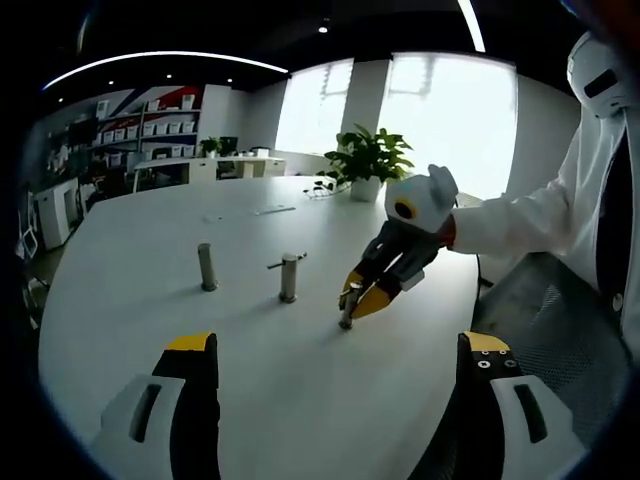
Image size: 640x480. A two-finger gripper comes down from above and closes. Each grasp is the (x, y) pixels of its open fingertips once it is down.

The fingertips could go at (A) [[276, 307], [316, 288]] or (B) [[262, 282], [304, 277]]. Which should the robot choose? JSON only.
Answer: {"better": "B", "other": "misses"}

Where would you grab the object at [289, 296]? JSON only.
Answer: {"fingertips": [[263, 290], [299, 268]]}

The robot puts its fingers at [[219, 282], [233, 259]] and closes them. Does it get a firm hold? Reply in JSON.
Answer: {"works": false, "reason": "misses"}

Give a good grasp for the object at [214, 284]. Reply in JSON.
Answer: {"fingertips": [[192, 268], [220, 264]]}

